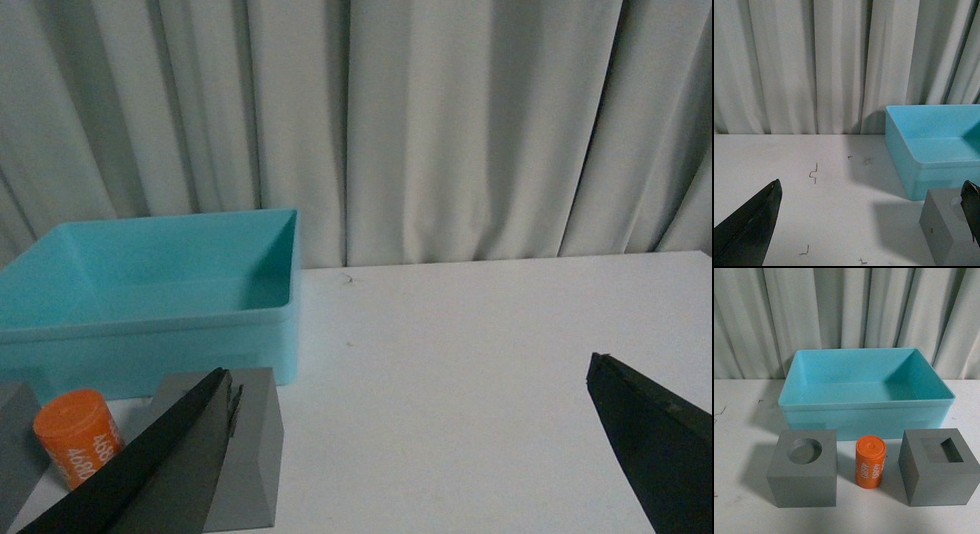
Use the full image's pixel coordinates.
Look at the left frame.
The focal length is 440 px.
Can you confirm the square-recess cube at pixel (x=250, y=456) lies to the right of the end effector? Return JSON.
Answer:
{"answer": false}
Figure out the distance from the fingertips to the cylinder at pixel (x=78, y=437). [centimeters] Return JSON.
Answer:
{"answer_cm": 31.1}
If the hand keeps moving straight where it points, how far until the fingertips are level with the square-recess cube at pixel (x=250, y=456)? [centimeters] Return JSON.
Answer:
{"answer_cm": 11.3}
